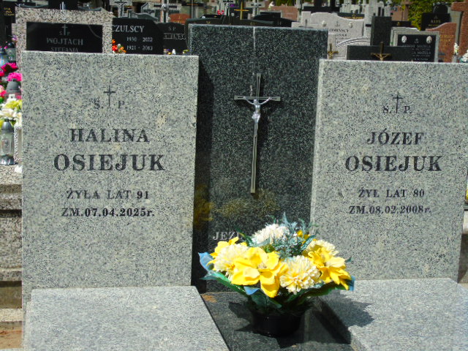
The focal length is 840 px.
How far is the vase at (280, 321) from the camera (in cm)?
257.9
